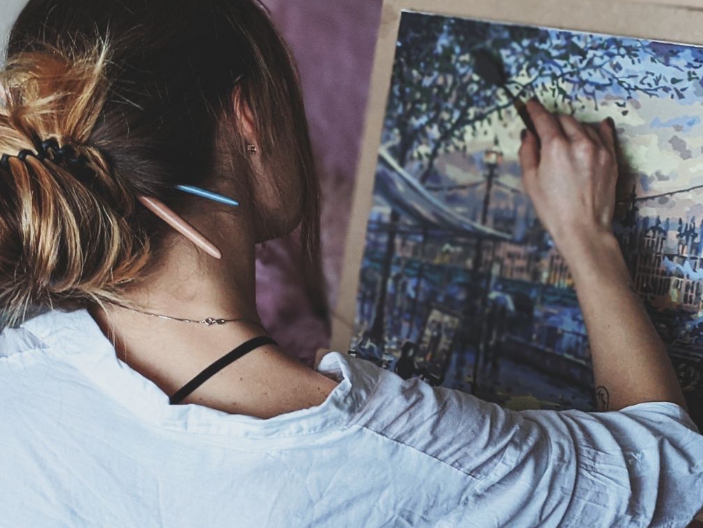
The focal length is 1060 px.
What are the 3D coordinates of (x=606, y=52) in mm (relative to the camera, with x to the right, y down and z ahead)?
(279, -231, 1172)

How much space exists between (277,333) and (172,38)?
1.25 meters

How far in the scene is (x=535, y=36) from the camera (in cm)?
123

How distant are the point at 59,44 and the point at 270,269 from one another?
1271mm

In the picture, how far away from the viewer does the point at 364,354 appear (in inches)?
52.7

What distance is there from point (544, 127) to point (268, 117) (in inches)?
17.4

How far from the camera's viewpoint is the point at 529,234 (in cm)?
126

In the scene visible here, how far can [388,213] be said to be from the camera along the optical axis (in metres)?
1.37

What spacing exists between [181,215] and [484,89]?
57 cm

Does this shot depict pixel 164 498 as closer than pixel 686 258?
Yes

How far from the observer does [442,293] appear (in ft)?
4.33

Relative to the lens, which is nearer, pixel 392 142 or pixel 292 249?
pixel 392 142

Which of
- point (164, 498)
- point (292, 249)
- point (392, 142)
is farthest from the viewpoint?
point (292, 249)

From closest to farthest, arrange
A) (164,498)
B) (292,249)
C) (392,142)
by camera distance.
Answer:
(164,498)
(392,142)
(292,249)

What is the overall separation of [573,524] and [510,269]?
1.66 ft

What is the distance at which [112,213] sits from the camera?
76cm

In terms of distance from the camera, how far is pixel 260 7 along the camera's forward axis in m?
0.88

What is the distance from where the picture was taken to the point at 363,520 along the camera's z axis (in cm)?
75

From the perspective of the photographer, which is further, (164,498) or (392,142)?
(392,142)

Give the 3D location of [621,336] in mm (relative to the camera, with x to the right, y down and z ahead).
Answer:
(261, 70, 1023)

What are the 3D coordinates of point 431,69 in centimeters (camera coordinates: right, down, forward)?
(10, -24, 131)

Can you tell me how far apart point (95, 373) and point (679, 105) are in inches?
26.6

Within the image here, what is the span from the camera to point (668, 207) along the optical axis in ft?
3.70
